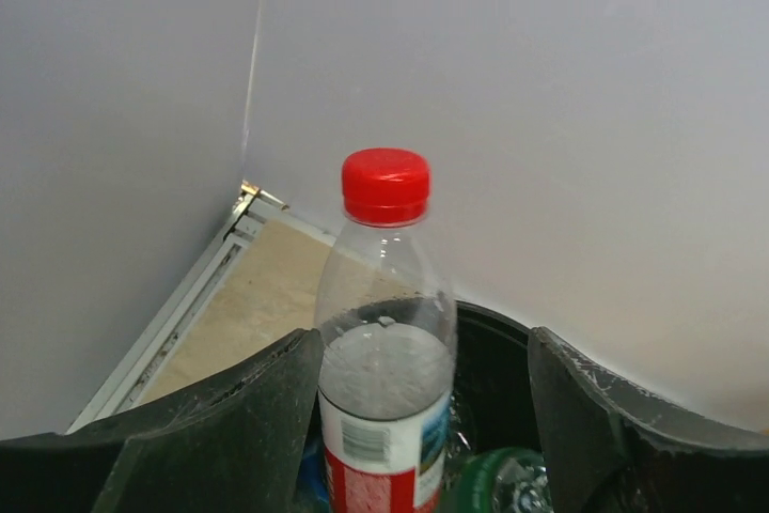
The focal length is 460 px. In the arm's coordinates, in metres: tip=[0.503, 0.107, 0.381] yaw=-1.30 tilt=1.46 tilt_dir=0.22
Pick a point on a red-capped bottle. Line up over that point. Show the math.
Red-capped bottle: at (385, 310)
Where the gripper would land: (390, 371)
Error right in the image ~ -0.007 m
Error up in the image ~ 0.020 m
Image right, in the arm's axes = (cos(yaw), sin(yaw)) = (cos(-1.30), sin(-1.30)) = (0.267, -0.964)
Image up, in the arm's axes = (-sin(yaw), cos(yaw)) = (0.964, 0.267)
Move = error right * image right + error up * image up = -0.007 * (0.267, -0.964) + 0.020 * (0.964, 0.267) = (0.017, 0.012) m
New position = tip + move = (0.503, 0.107) + (0.017, 0.012) = (0.520, 0.119) m
Distance to move = sqrt(0.017**2 + 0.012**2) = 0.021 m
Lined up before the move (within 0.02 m)? 0.021 >= 0.02, so no
